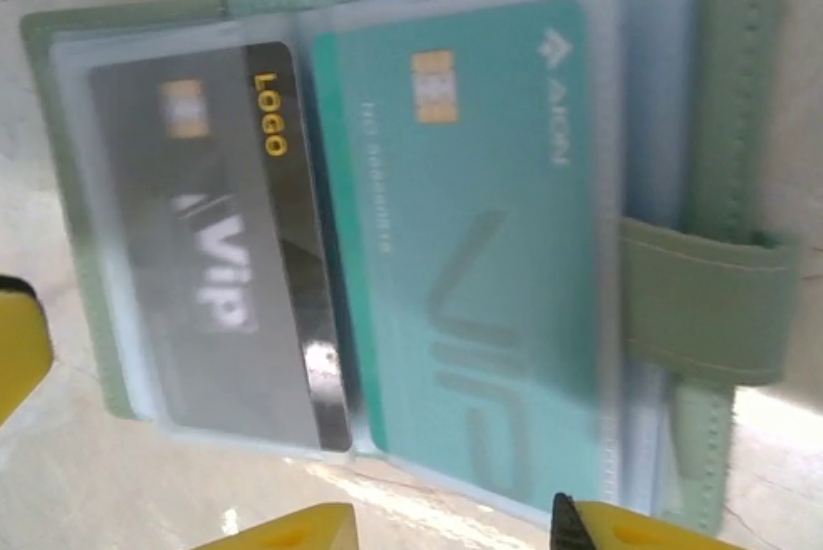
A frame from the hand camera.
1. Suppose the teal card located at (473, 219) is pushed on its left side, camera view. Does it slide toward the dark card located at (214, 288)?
No
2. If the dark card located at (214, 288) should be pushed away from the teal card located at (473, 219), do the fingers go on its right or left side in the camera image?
Right
